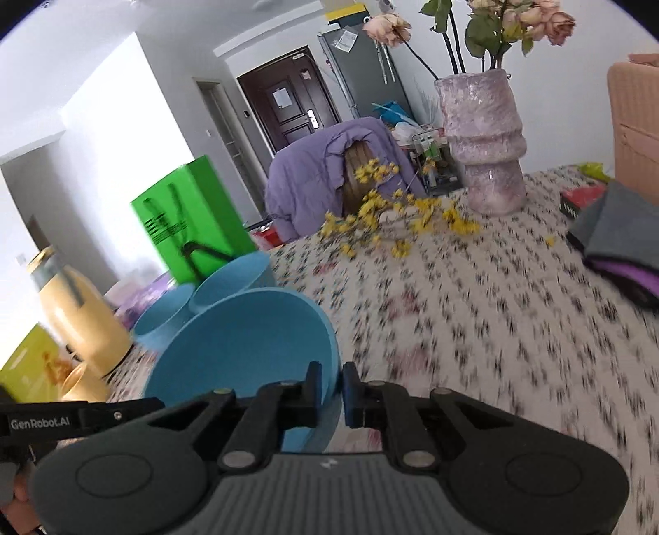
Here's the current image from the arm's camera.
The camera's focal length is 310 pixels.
Tell me which of the dark door and pixel <376, 195> is more distant from the lens. Reply in plain English.
Answer:
It would be the dark door.
Point to the whole yellow jug, then give the depth in meters.
Answer:
<78, 317>, 0.492 meters
Point to a purple coat, then give the depth in meters.
Answer:
<330, 173>, 1.095 meters
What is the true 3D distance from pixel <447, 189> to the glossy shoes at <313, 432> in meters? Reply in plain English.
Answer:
I can't spot any glossy shoes.
